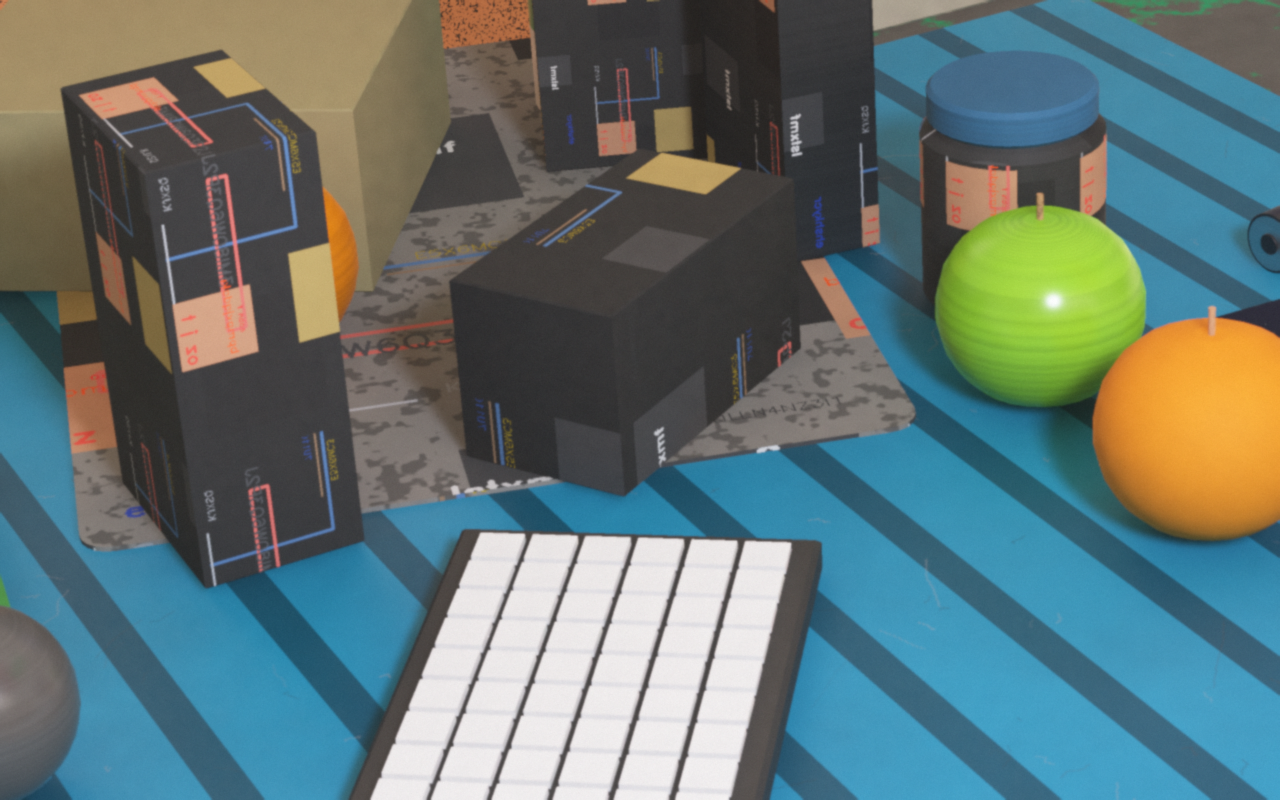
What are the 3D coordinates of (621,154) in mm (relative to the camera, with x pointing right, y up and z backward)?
(-8, 111, -1452)

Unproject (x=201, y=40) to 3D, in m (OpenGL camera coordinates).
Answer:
(-0.190, 0.156, -1.394)

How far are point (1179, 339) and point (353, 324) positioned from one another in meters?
0.373

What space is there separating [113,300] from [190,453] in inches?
2.84

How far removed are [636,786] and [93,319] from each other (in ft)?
1.462

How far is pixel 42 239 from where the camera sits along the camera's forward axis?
4.471ft

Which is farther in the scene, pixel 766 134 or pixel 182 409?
pixel 766 134

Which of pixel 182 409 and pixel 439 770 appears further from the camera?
pixel 182 409

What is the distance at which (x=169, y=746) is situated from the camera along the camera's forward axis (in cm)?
106.3

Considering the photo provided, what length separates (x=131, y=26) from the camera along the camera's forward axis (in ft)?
4.641

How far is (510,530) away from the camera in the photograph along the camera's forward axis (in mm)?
1147

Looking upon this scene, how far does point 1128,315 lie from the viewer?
47.27 inches

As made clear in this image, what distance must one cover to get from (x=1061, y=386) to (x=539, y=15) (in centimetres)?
33.8

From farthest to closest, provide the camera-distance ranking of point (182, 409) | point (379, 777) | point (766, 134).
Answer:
1. point (766, 134)
2. point (182, 409)
3. point (379, 777)

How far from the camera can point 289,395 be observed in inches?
44.52

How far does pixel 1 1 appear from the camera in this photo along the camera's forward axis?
169.3 cm

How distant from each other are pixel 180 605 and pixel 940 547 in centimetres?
27.1

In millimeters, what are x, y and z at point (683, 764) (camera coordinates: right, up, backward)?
(14, -115, -1011)

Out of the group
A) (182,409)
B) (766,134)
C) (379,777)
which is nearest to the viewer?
(379,777)

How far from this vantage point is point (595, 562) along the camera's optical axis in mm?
1120

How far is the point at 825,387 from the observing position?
1.254 m

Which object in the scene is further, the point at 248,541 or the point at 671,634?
the point at 248,541

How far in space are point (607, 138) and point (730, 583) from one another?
0.389 meters
